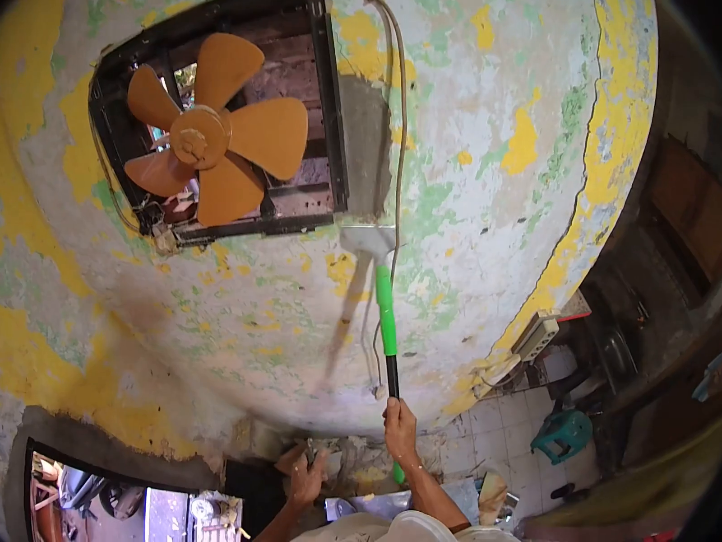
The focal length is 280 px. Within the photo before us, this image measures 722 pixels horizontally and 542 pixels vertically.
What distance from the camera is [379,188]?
0.420m

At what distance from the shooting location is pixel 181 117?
0.868ft

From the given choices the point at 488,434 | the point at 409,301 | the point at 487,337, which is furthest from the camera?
the point at 488,434

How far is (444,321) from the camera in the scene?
71.2 cm

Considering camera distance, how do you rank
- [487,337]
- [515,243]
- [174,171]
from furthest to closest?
[487,337] → [515,243] → [174,171]

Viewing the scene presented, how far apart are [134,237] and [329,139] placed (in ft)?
1.429

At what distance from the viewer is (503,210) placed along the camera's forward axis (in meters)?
0.461

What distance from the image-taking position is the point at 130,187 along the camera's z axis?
13.42 inches

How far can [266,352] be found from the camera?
775 millimetres

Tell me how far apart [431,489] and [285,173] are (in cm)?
59.9

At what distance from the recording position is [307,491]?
427mm

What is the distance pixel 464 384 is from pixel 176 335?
113.2 centimetres

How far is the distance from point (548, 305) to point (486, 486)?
6.009 feet

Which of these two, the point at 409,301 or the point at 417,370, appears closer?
the point at 409,301

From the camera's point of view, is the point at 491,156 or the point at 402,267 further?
the point at 402,267

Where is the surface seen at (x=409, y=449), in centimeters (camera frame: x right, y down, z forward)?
(10.9, 37.1, 49.0)

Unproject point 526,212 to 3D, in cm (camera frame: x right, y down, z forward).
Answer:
(32.6, -11.4, 46.6)

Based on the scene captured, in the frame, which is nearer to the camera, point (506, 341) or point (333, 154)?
point (333, 154)

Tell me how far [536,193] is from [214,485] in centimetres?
163.6

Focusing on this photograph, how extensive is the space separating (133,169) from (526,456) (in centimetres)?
280.9

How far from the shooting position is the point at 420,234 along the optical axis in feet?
1.635

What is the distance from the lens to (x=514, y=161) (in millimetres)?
387

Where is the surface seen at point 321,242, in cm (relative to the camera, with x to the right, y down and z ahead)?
(-7.0, -5.1, 49.3)
